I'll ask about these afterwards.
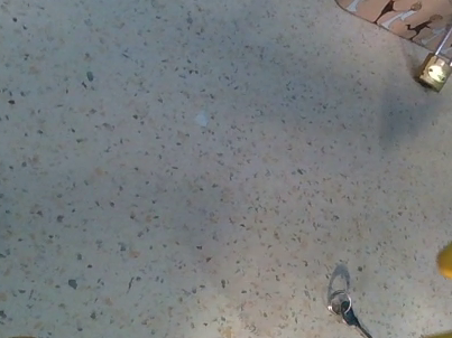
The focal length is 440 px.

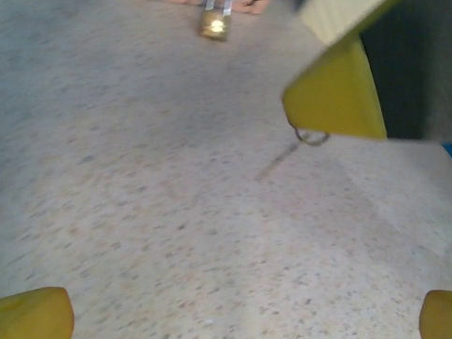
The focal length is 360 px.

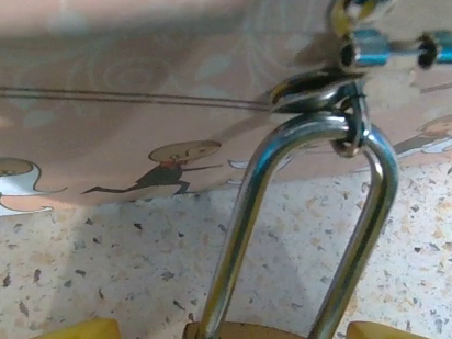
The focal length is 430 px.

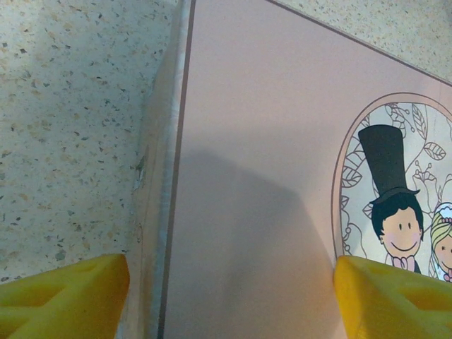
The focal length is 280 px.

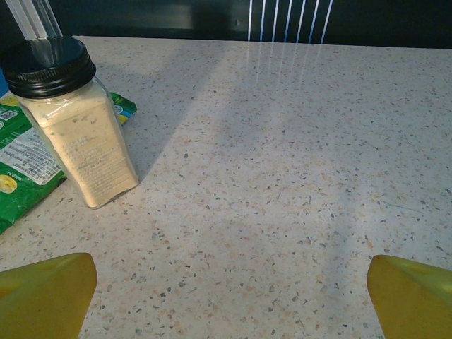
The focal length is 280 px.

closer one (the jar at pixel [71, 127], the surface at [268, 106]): The jar at pixel [71, 127]
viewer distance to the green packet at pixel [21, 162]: 204 mm
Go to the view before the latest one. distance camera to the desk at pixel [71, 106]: 143 mm
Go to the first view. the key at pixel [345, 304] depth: 256 mm
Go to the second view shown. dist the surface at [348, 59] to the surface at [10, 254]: 179 mm
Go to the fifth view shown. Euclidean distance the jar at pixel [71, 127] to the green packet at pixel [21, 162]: 87 mm
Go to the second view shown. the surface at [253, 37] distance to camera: 447 mm
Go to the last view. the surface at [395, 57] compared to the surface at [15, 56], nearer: The surface at [15, 56]
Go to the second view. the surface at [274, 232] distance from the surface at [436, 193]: 325 mm
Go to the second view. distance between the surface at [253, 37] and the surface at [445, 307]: 416 mm
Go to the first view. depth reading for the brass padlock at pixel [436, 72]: 407 mm
